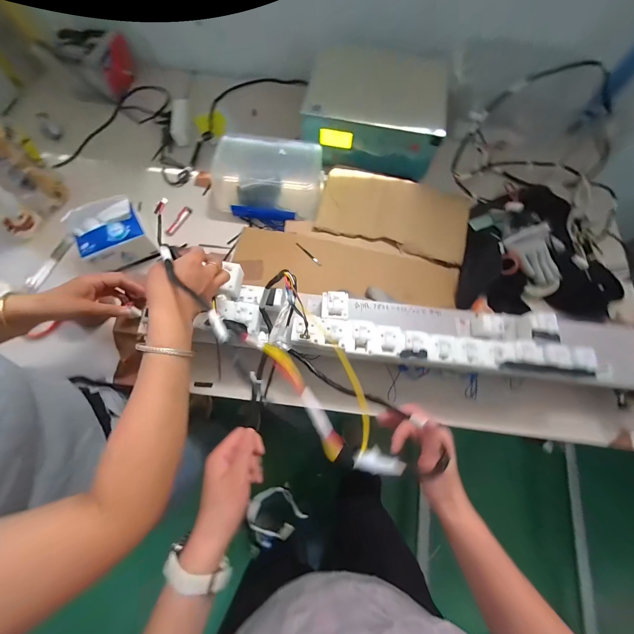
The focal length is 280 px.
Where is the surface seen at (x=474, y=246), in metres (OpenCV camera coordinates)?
(0.354, -0.159, 0.629)

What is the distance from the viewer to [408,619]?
0.893ft

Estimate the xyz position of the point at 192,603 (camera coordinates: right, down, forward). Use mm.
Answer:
(-122, 282, 274)

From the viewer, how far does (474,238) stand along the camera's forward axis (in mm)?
637

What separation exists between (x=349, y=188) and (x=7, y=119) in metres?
0.87

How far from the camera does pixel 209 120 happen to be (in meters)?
0.75

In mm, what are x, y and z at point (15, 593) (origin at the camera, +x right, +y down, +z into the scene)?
(-225, 207, 209)

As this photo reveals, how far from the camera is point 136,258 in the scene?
1.948 feet

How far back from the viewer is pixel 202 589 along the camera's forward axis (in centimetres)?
27.8

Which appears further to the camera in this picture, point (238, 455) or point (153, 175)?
point (153, 175)

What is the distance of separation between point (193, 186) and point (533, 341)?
79.7 cm

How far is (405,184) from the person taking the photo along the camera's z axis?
65.4cm

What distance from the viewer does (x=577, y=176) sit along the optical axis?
0.68 m

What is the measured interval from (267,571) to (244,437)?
0.43 metres

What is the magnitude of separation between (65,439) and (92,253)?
34.6 centimetres

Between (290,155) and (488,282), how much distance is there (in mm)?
524

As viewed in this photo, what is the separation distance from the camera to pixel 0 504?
0.26 metres

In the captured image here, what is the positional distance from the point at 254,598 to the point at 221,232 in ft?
2.47

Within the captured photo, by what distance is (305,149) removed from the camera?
0.64m

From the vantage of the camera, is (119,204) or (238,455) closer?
(238,455)

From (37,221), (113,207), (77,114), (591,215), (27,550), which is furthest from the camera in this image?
(77,114)

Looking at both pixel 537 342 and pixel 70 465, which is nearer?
pixel 70 465

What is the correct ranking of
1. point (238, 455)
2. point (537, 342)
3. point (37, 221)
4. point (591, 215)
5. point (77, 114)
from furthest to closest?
point (77, 114), point (591, 215), point (37, 221), point (537, 342), point (238, 455)
